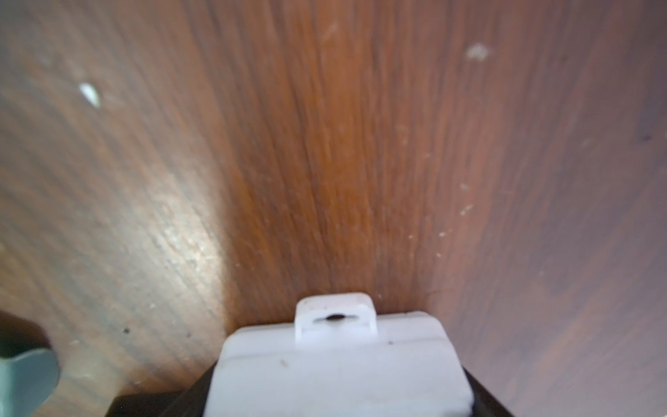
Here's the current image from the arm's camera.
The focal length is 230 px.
The spot at x=170, y=249 — depth? Give it in cm.
6 cm
I'd like the distance from the camera to the spot at x=508, y=302. Give it in cm.
9 cm
how far away is the spot at x=100, y=344 from the spot at x=194, y=320
Give it in cm.
4 cm
What distance separates the spot at x=175, y=367 from the spot at x=170, y=249? Give it in cm.
7 cm
I'd like the distance from the camera to the spot at x=175, y=367. Give it in cm.
10 cm
Checking: how far is the spot at x=100, y=344 from my camera right now? Give it in cm.
8 cm
distance from camera to the spot at x=584, y=273? Give it in cm.
9 cm
